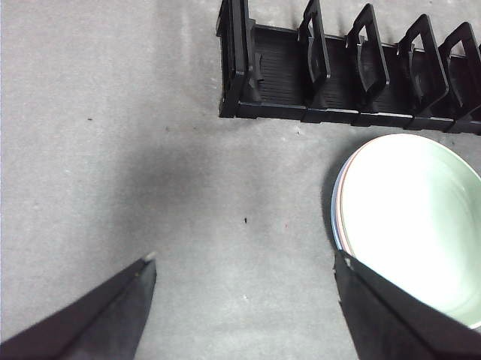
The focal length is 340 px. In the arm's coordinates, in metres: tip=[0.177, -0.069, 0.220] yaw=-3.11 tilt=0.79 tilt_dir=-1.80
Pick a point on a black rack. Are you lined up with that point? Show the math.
Black rack: at (308, 75)
Going straight down, the gripper lands at: (191, 300)
Gap right in the picture ≈ 0.115 m
Gap up in the picture ≈ 0.241 m
Picture right, in the arm's axes = (cos(yaw), sin(yaw)) = (cos(-3.11), sin(-3.11)) = (-1.000, -0.032)
Picture up, in the arm's axes = (-sin(yaw), cos(yaw)) = (0.032, -1.000)
Move = gap right × picture right + gap up × picture up = 0.115 × (-1.000, -0.032) + 0.241 × (0.032, -1.000) = (-0.107, -0.245) m
Goal = tip + move = (0.177, -0.069) + (-0.107, -0.245) = (0.070, -0.314) m
Length of the move = √((-0.107)² + (-0.245)²) = 0.267 m
Lined up (within 0.02 m)? 0.267 ≥ 0.02, so no
